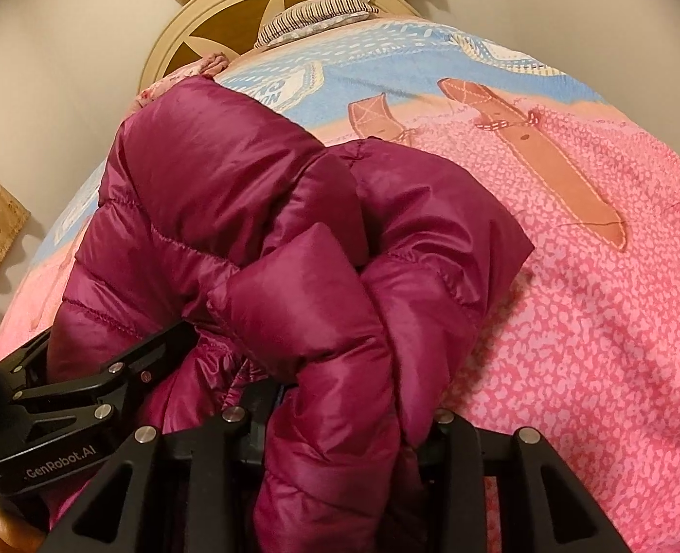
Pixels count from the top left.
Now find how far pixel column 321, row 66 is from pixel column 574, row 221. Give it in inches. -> 20.0 inches.
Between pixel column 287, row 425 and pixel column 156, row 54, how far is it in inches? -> 85.5 inches.
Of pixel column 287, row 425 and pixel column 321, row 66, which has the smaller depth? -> Pixel column 287, row 425.
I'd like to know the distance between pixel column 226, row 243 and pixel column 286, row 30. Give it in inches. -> 60.3 inches.
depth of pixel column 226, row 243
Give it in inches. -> 3.8 inches.
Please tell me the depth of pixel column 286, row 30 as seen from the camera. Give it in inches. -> 41.9 inches.
